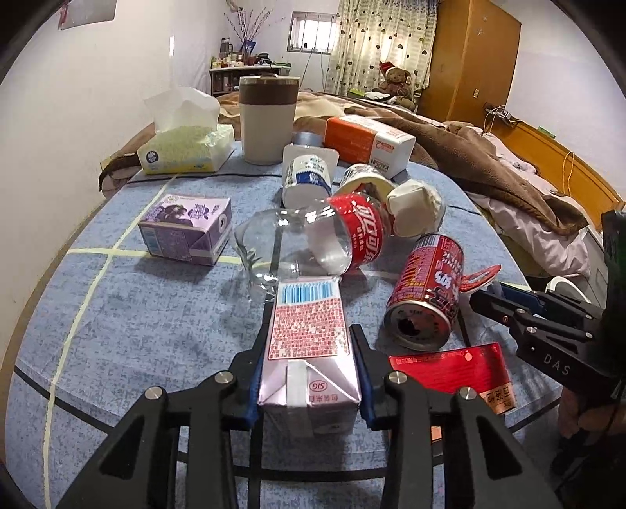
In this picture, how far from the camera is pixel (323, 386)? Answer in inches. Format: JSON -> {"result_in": 3.0}
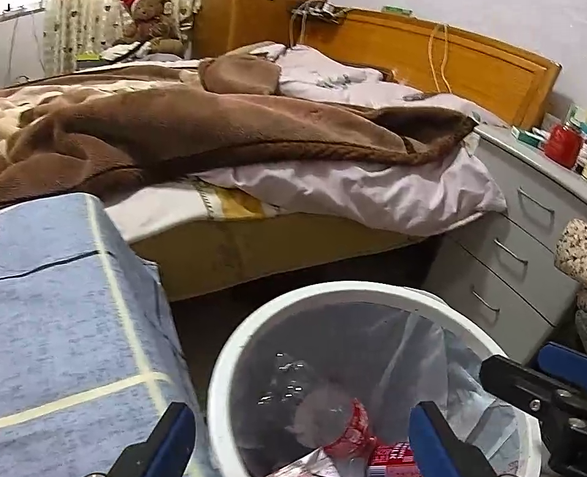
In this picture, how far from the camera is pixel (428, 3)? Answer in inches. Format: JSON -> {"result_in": 51.7}
